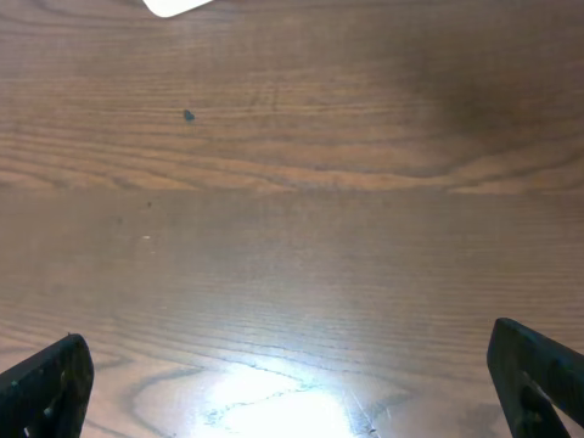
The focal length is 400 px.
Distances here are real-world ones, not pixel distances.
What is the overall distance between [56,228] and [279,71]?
30.5cm

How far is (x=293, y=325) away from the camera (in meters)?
0.38

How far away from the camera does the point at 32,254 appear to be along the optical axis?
17.38 inches

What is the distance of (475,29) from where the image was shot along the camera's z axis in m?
0.38

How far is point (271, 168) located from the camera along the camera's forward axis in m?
0.40

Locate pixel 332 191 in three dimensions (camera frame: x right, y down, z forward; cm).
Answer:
(3.9, -2.7, 38.5)

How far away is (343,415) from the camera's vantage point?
1.172ft

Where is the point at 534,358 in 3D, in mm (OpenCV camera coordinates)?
(48, 28, 80)

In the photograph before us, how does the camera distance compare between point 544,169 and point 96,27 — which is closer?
point 544,169

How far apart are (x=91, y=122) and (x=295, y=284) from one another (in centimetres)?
30.0

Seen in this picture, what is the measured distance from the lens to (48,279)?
43.3 centimetres

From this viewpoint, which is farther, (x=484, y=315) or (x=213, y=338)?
(x=213, y=338)

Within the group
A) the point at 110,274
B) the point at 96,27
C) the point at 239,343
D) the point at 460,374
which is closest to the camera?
the point at 460,374

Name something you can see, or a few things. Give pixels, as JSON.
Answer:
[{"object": "scanner", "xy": [177, 5]}]

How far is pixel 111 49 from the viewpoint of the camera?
456mm

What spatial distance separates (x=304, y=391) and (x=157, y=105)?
336mm

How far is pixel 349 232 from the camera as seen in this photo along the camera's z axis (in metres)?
0.38

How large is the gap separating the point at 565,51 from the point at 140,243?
0.45 m
